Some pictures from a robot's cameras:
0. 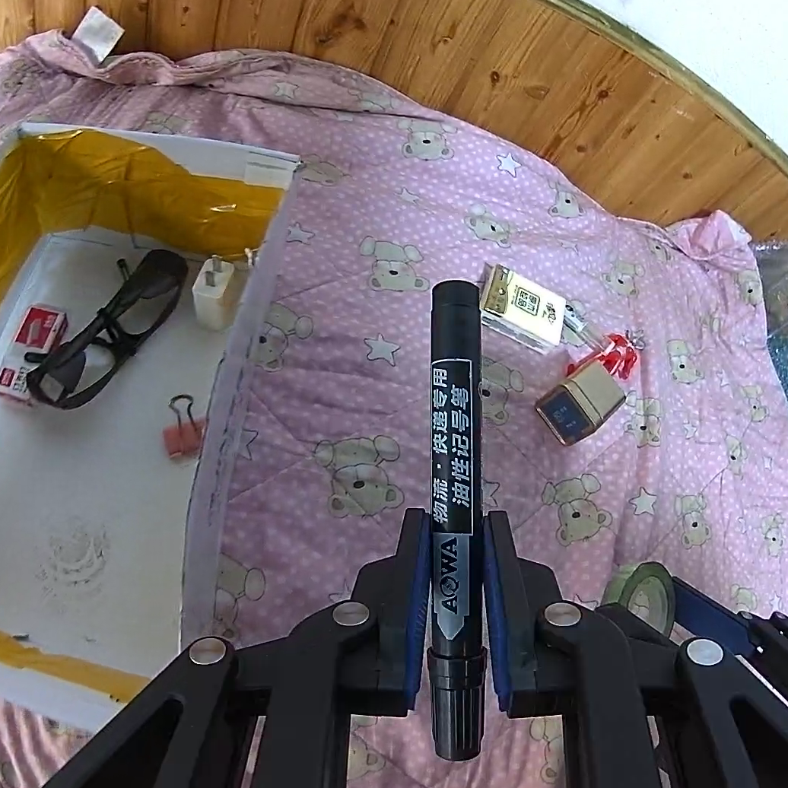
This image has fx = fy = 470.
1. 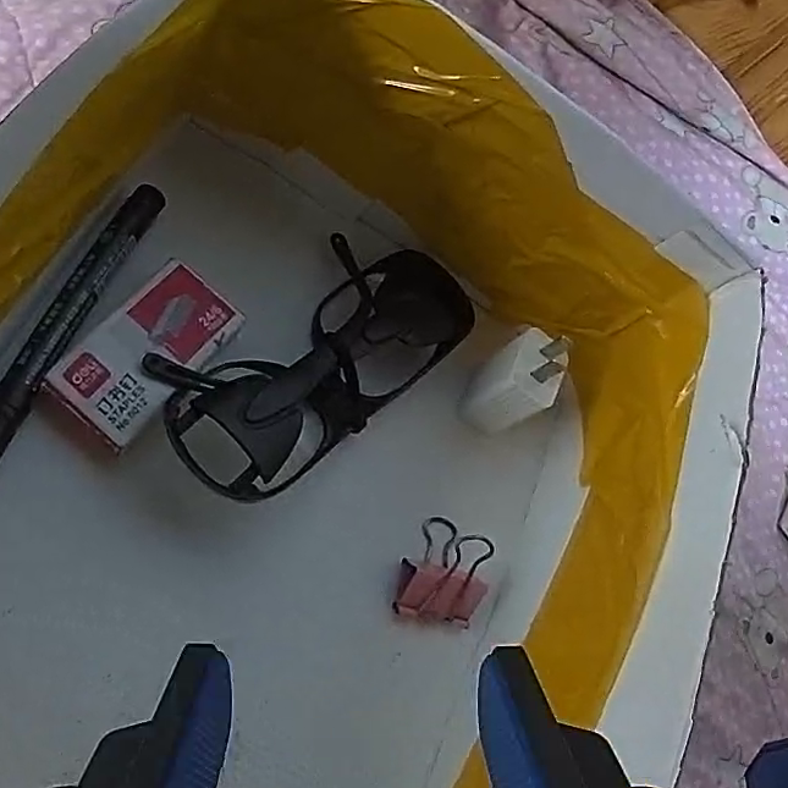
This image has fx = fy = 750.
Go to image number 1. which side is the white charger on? Right.
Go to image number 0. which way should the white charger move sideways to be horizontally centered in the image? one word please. Right.
